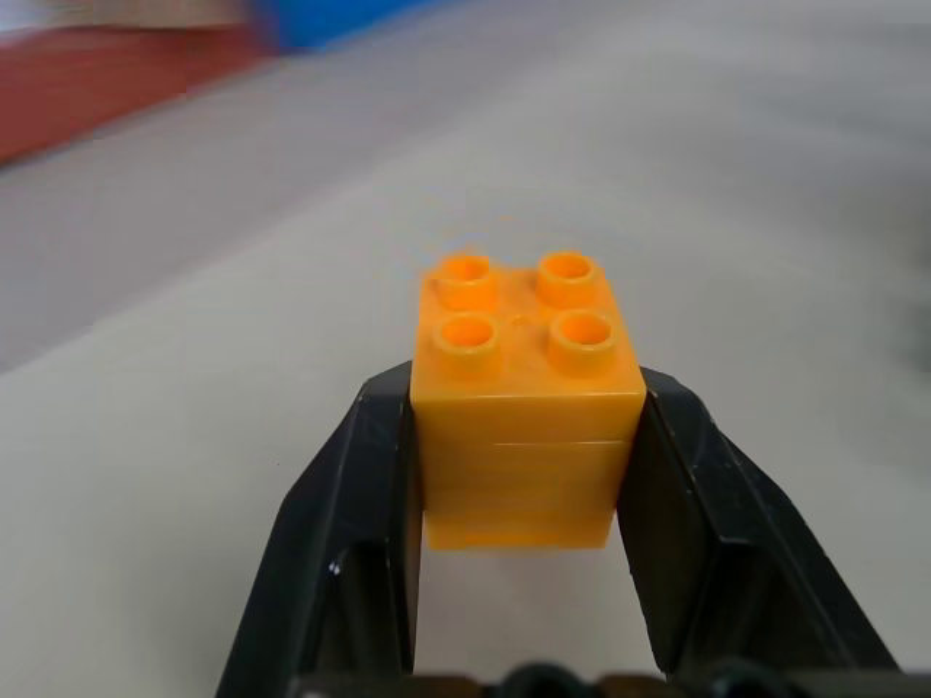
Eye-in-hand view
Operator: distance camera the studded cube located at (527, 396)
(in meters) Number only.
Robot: 0.075
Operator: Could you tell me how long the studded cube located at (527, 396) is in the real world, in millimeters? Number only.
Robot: 45
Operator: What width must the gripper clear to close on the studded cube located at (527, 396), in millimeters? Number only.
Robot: 30
